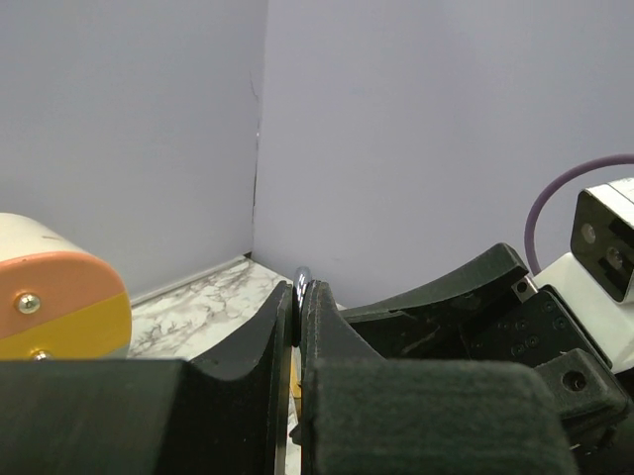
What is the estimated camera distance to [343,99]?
77.5 centimetres

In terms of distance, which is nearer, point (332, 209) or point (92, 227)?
point (92, 227)

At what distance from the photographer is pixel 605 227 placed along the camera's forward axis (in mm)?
163

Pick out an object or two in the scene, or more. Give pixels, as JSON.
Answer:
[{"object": "shackle", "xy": [302, 277]}]

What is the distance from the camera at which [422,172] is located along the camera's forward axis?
72.0cm

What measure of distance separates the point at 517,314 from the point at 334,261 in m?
0.708

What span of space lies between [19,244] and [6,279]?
5.1cm

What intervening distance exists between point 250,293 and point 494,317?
698 millimetres

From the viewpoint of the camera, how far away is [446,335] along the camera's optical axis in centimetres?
21.5

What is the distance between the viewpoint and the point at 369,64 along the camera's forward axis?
0.725 metres

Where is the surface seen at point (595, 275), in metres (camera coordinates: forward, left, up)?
(0.179, -0.128, -0.015)

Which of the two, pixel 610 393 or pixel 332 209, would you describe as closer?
pixel 610 393

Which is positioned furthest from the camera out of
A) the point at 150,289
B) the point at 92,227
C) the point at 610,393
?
the point at 150,289

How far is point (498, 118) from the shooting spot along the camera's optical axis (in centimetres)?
62.4

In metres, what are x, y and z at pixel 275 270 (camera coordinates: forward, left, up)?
(1.016, 0.117, -0.073)

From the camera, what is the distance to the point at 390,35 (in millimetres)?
687

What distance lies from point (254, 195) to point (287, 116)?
8.80 inches

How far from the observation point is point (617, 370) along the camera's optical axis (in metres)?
0.161
